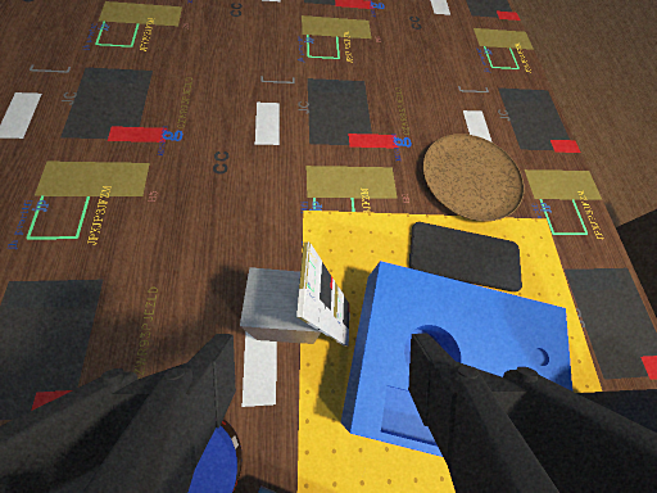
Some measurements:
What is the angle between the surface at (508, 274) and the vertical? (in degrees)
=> 90 degrees.
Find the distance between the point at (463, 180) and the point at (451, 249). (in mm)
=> 118 mm.
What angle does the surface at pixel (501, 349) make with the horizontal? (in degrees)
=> 0 degrees.
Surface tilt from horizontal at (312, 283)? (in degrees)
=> 72 degrees.
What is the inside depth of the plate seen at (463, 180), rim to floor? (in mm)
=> 11 mm.
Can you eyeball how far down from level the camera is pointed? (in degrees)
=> 67 degrees.
